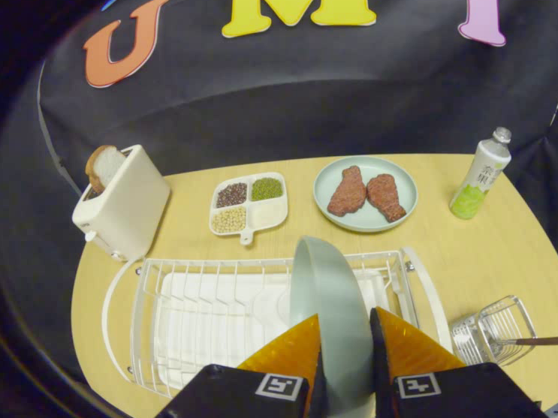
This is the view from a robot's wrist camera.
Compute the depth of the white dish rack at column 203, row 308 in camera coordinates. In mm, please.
About 338 mm from the camera.
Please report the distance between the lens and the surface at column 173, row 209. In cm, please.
Estimated at 54.3 cm.
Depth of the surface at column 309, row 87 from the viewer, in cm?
Roughly 51.7 cm from the viewpoint.
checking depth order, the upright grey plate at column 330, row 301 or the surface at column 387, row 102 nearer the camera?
The upright grey plate at column 330, row 301.
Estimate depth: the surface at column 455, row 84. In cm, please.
Roughly 44.0 cm.
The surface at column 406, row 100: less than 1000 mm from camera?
yes
